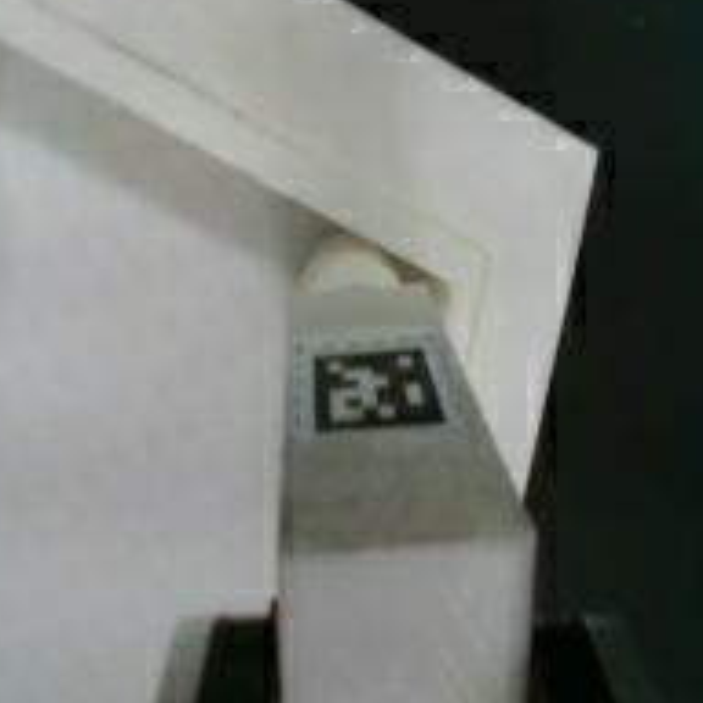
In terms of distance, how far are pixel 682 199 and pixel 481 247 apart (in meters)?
0.072

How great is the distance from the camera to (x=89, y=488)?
166 mm

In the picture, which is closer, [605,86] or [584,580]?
[605,86]

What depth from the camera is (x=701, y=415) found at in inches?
6.88

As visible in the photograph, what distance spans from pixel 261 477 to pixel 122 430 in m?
0.039

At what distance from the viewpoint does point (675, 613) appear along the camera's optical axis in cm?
18.4

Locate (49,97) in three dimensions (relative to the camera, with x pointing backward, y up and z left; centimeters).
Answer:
(-15.0, 3.7, 7.8)

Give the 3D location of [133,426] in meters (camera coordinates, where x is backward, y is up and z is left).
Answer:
(-0.164, -0.012, 0.061)

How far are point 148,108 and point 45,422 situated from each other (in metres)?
0.069

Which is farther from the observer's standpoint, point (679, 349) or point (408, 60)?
point (679, 349)

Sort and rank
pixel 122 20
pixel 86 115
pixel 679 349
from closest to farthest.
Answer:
pixel 122 20 → pixel 86 115 → pixel 679 349

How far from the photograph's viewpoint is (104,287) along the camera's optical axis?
6.21 inches

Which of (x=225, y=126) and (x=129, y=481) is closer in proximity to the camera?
(x=225, y=126)

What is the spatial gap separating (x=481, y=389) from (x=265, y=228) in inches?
2.46

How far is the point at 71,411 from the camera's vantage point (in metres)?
0.163

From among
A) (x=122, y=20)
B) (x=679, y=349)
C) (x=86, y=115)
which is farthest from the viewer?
(x=679, y=349)

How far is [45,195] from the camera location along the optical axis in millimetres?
154

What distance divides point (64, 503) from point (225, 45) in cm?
9.2

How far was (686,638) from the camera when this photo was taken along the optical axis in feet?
0.611

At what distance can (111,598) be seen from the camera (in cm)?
17.1

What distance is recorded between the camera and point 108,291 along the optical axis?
6.22 inches

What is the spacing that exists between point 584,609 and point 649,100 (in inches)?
3.49

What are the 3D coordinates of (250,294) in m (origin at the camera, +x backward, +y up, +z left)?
(-0.160, 0.009, 0.028)
